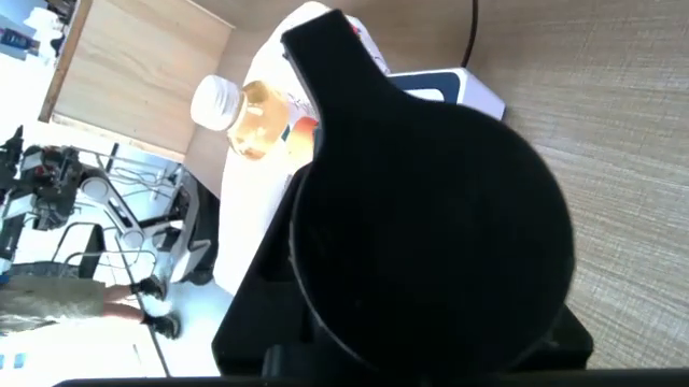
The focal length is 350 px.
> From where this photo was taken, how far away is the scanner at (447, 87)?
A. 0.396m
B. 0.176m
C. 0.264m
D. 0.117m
C.
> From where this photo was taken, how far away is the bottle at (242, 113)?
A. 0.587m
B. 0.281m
B.
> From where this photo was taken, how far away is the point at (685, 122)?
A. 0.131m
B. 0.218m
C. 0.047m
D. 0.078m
B.
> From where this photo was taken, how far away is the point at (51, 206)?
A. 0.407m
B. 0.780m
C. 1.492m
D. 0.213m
C.
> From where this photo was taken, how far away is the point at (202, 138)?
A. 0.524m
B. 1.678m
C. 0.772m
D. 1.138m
C.
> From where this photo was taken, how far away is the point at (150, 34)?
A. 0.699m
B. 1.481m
A.
